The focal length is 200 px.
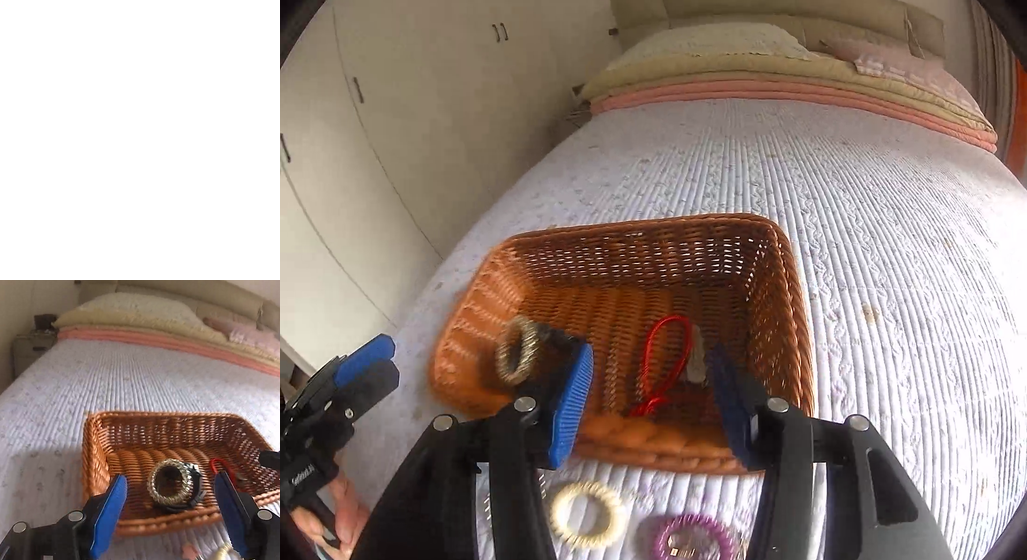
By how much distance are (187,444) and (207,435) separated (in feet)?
0.137

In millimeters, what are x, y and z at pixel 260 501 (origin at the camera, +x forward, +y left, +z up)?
(188, -137, -95)

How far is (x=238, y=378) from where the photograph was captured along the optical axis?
829 mm

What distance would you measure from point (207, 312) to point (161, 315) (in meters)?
0.678

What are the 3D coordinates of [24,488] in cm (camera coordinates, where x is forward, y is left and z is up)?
(22.7, 15.9, -8.9)

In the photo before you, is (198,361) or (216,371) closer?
(216,371)

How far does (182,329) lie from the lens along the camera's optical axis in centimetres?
100.0

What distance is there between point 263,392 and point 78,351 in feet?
2.592

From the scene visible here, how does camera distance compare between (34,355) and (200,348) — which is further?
(34,355)

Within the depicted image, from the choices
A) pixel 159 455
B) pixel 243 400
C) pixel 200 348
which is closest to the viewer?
pixel 159 455

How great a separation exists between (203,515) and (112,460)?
156 mm

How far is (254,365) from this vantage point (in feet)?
3.648

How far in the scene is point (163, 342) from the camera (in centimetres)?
101.8

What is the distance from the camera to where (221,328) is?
1.114 m

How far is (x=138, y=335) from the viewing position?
990mm

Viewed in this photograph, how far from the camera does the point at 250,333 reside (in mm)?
1111

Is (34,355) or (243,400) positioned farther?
(34,355)

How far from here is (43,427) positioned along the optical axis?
0.338m

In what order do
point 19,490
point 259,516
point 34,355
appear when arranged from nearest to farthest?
1. point 259,516
2. point 19,490
3. point 34,355

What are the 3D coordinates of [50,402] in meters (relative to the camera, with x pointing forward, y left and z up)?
(0.409, 0.198, 0.038)

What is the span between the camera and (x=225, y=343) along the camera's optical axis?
1.046m

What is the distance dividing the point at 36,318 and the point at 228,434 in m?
1.864

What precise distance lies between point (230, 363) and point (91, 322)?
834 mm
